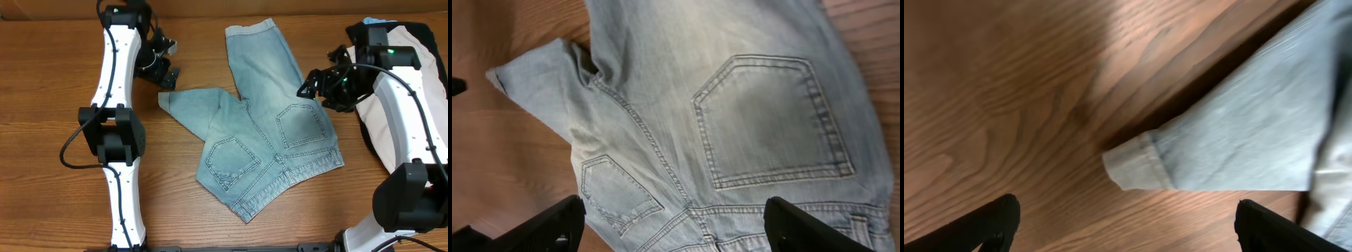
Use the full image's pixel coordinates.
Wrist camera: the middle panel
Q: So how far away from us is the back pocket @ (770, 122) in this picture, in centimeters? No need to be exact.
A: Approximately 22 cm.
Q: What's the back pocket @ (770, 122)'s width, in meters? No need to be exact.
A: 0.13 m wide.
